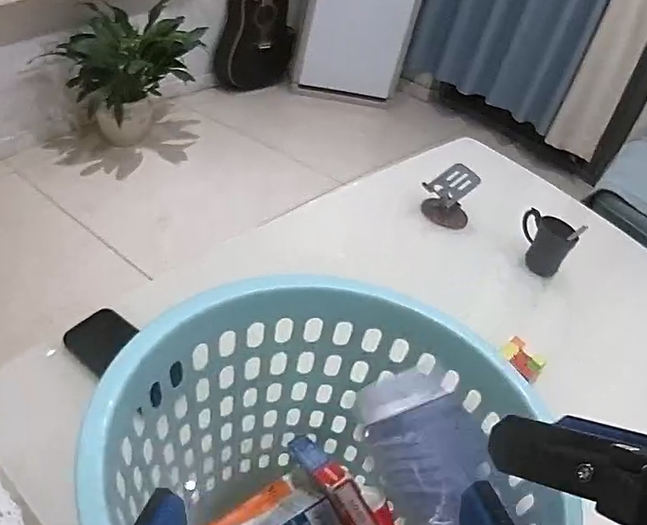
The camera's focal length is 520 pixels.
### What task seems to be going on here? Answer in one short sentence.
A gripper seems to be putting items into a basket or taking them out.

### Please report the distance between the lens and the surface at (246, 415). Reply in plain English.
Seen from the camera, the surface at (246, 415) lies at a depth of 38.0 centimeters.

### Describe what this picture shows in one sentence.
A light blue plastic basket holding several items sits on a white table with a phone, a dark mug, a phone stand and a colorful puzzle cube, while a potted plant and a guitar stand in the background.

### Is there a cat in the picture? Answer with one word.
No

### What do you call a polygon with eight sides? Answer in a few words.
An octagon

